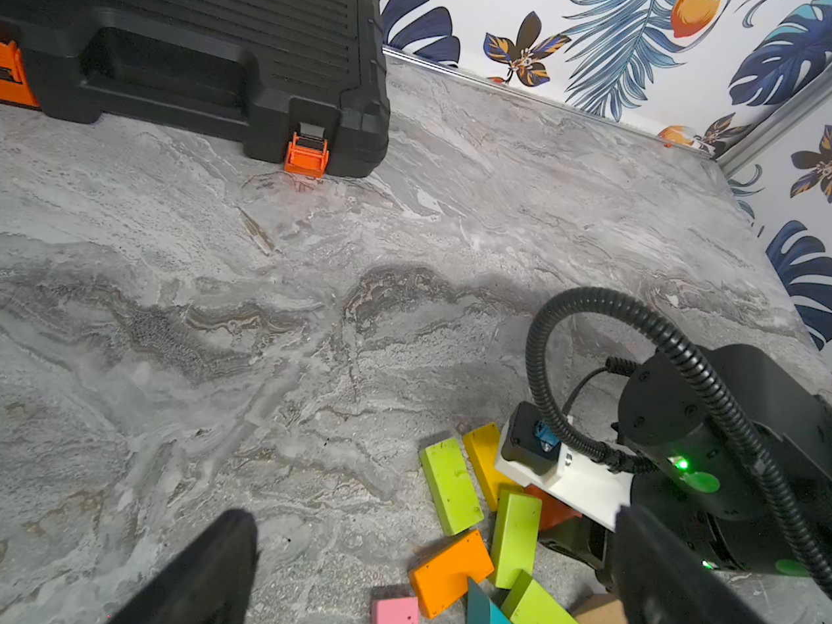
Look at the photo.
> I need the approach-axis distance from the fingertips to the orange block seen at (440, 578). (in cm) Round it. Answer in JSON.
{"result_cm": 13}
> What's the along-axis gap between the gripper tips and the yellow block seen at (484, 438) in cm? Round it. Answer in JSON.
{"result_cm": 22}
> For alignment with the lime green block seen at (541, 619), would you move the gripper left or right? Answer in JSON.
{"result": "right"}
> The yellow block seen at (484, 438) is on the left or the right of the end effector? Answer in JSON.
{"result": "right"}
